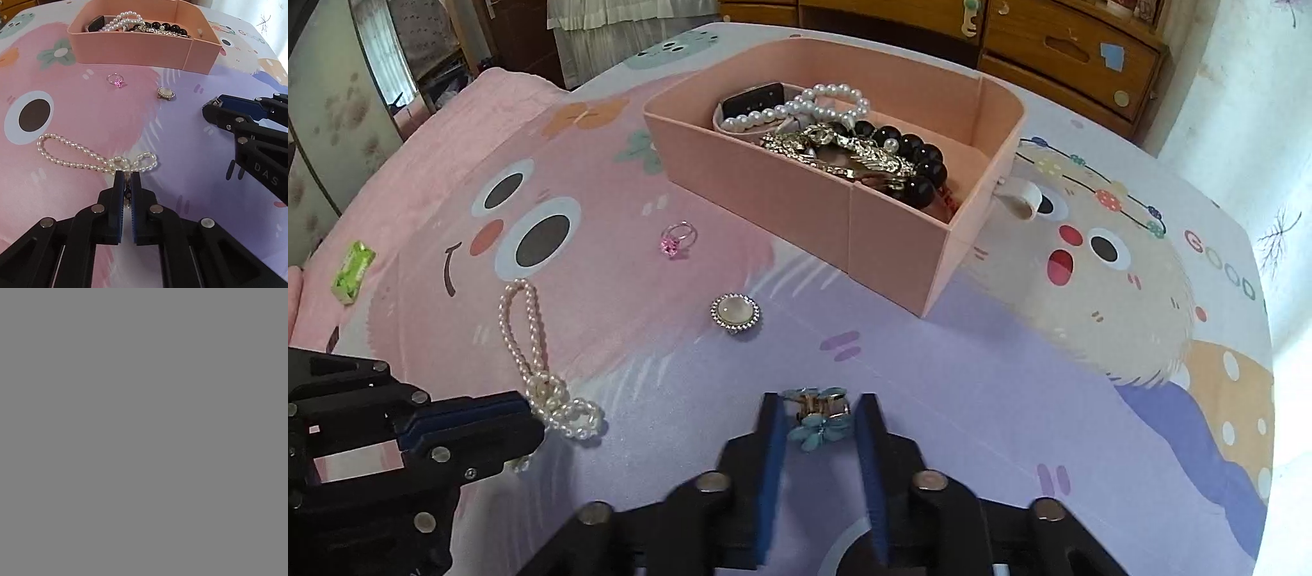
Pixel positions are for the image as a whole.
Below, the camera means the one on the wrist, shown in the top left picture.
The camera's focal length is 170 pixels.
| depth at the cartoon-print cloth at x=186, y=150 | 15.4 cm |
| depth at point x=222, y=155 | 15.6 cm |
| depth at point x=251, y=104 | 13.4 cm |
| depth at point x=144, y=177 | 14.1 cm |
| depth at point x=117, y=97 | 16.7 cm |
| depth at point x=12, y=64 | 17.6 cm |
